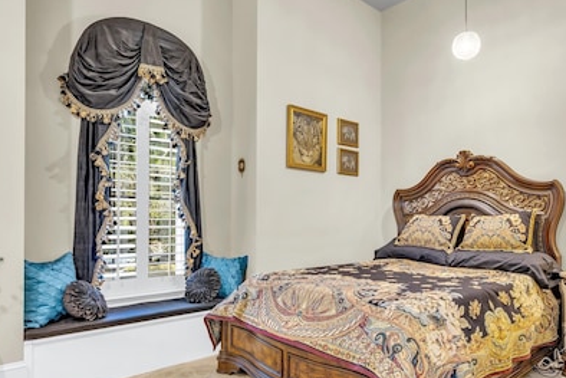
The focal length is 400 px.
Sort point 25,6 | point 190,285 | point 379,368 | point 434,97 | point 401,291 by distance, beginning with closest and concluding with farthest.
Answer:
1. point 379,368
2. point 401,291
3. point 25,6
4. point 190,285
5. point 434,97

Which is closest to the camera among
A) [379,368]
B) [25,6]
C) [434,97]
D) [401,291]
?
[379,368]

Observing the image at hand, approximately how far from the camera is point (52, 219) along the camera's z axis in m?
3.14

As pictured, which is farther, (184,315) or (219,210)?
(219,210)

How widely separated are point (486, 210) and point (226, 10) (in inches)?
126

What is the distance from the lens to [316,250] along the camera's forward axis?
4.10 meters

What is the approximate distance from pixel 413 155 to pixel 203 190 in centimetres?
232

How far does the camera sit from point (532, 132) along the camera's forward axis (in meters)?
3.40

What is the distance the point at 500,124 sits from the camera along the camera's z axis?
11.9ft

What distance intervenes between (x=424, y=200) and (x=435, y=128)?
2.59 feet

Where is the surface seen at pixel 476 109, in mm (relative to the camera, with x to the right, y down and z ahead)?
(1935, -781, 3832)

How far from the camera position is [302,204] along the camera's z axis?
4012 mm

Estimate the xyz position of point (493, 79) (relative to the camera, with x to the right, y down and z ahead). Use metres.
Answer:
(2.04, -1.05, 3.72)

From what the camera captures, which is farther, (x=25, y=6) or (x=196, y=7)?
(x=196, y=7)

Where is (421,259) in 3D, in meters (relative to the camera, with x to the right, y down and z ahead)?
(1.25, 0.63, 3.39)

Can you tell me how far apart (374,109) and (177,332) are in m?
3.27

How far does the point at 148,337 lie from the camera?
3.06 metres

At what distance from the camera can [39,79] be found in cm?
316

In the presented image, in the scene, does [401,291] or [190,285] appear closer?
[401,291]

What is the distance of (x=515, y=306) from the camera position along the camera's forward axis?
239 centimetres

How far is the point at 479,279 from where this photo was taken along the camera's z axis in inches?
99.0

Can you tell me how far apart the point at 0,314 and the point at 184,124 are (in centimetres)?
192

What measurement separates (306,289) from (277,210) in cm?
153
